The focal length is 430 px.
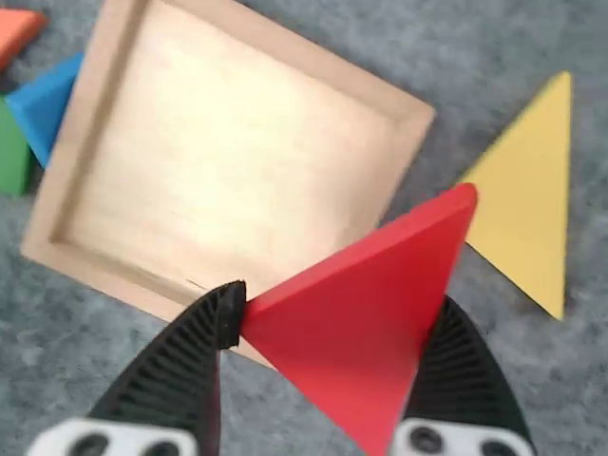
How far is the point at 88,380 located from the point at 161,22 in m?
0.161

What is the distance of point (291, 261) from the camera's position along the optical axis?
0.182 m

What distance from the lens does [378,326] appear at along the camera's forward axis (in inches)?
4.28

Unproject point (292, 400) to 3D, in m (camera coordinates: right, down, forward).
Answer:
(-0.003, 0.082, 0.200)

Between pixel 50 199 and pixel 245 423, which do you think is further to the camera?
pixel 245 423

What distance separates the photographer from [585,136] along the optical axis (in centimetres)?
16.9

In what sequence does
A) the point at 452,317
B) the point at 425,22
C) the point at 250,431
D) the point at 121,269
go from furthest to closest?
the point at 250,431 > the point at 121,269 > the point at 425,22 > the point at 452,317

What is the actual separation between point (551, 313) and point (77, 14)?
0.742 ft

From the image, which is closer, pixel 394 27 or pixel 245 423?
pixel 394 27

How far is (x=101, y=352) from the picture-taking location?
7.83 inches

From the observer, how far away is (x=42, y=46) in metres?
0.171

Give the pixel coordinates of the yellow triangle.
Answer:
(527,223)

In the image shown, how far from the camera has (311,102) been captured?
0.554 feet

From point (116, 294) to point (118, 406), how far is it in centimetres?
11.2

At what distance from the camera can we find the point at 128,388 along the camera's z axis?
84 millimetres

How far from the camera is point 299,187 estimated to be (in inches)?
6.94

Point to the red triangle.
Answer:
[380,275]

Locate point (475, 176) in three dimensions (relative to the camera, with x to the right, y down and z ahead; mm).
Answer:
(69, -18, 169)

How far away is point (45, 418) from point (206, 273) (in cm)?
11.2
